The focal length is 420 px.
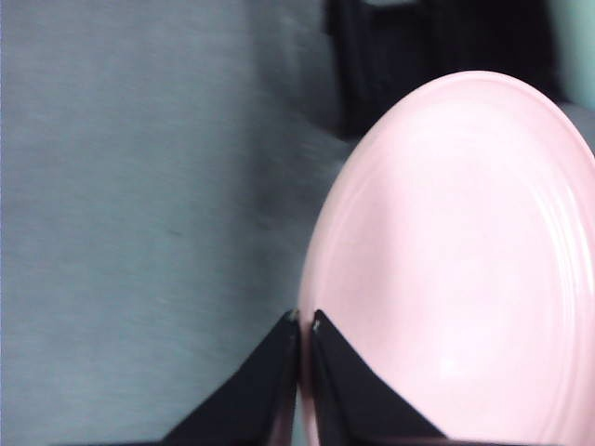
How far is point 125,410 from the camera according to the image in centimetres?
33.0

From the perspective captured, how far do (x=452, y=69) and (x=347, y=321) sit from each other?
29.0 centimetres

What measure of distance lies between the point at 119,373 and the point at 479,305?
0.928 ft

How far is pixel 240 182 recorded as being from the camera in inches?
14.47

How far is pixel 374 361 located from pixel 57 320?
297 mm

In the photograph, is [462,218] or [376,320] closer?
[376,320]

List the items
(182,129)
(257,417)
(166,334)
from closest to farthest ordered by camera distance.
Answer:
(257,417), (166,334), (182,129)

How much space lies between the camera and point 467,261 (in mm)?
176

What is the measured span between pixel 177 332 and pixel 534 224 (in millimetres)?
270

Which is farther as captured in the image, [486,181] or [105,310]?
[105,310]

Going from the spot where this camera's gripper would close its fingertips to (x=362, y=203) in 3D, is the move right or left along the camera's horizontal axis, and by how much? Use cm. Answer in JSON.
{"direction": "right", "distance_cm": 2.0}

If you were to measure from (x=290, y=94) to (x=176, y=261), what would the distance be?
7.06 inches

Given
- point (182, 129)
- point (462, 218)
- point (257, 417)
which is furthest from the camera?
point (182, 129)

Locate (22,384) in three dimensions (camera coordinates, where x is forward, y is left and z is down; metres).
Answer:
(0.330, 0.221, 0.126)

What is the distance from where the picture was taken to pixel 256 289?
0.351 meters

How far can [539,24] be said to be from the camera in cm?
33.2

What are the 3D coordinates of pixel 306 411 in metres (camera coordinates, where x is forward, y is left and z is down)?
(0.107, 0.000, 0.047)

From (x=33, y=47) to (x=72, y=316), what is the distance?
0.246 meters

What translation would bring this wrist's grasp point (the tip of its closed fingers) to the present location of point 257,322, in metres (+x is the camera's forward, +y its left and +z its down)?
(0.223, 0.040, 0.052)

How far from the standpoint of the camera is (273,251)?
1.174 ft

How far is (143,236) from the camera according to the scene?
356mm

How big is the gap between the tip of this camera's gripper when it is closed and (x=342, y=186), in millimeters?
48

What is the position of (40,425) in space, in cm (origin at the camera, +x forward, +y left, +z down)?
(32.5, 20.4, 15.6)

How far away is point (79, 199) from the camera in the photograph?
0.359 meters

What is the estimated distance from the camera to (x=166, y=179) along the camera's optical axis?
365mm

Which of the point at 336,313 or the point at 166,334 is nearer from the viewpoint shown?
the point at 336,313

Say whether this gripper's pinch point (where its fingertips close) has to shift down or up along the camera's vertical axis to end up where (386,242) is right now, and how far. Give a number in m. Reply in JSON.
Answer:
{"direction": "up", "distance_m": 0.023}
